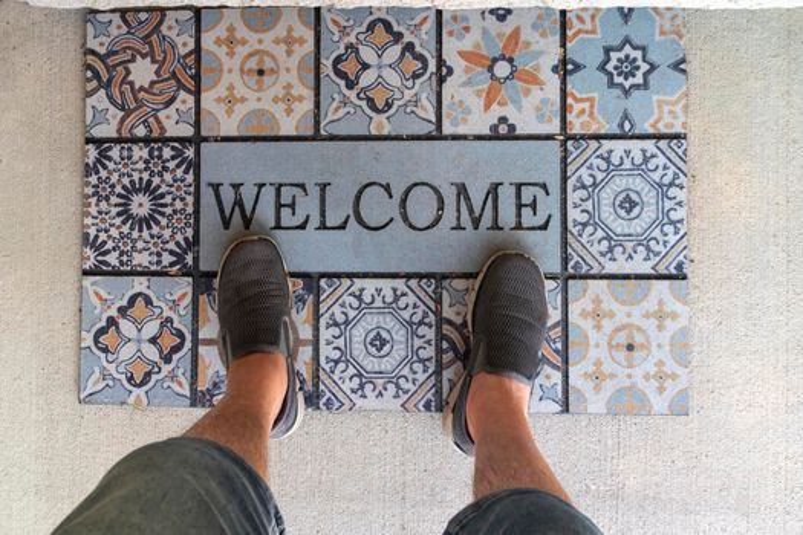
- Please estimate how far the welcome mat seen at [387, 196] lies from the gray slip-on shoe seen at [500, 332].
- 8.5 in
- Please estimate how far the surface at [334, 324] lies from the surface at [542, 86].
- 15.2 in
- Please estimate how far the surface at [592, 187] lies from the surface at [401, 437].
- 15.2 in
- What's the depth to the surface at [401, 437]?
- 42.7 in
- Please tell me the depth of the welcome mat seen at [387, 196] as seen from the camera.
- 42.4 in
